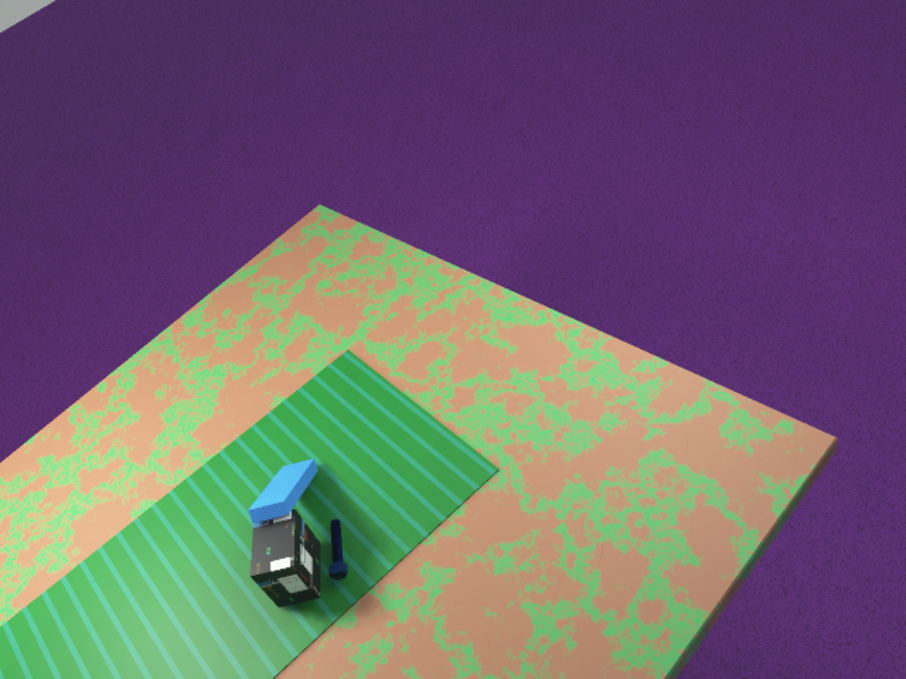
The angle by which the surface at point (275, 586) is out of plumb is 0°.
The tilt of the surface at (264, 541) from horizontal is 0°.
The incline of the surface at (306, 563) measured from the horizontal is 90°.
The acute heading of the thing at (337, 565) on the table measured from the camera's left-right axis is 81°.
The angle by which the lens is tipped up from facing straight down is 45°.
